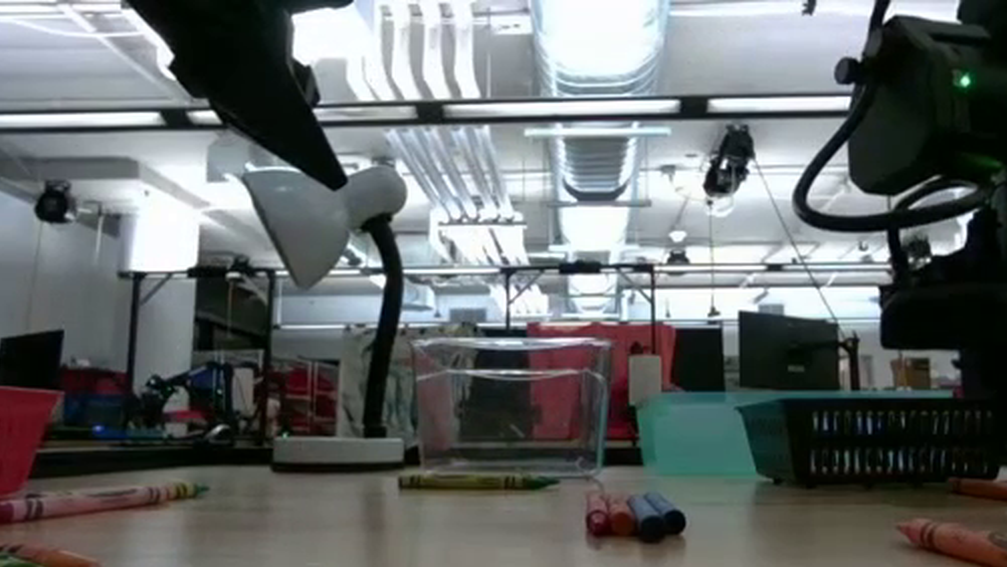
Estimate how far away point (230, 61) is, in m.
0.331
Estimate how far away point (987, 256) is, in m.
0.337
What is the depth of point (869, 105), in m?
0.311
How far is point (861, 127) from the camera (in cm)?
31.4
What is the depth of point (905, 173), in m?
0.299
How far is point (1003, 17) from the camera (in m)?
0.305
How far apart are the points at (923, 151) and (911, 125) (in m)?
0.013
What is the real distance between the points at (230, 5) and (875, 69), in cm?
31.0
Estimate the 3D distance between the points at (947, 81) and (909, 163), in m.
0.035
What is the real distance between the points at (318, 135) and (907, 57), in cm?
29.1
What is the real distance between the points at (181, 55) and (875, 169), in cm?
36.2
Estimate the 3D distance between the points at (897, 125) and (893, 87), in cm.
2.0
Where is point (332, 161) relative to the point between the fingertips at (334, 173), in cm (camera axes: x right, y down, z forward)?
0.4, -0.2, -1.6
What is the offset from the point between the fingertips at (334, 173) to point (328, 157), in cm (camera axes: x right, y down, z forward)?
0.3, -0.4, -1.7
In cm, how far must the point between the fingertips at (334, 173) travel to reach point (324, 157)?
1.8
